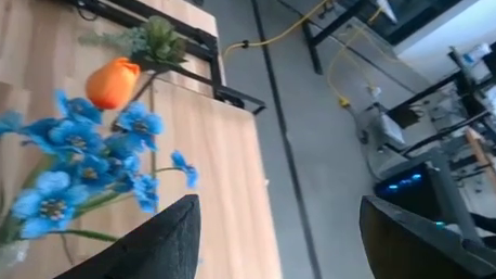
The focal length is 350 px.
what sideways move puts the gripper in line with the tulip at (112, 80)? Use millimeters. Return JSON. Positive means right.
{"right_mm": -120}
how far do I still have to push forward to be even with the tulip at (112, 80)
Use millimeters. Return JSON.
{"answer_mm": 174}
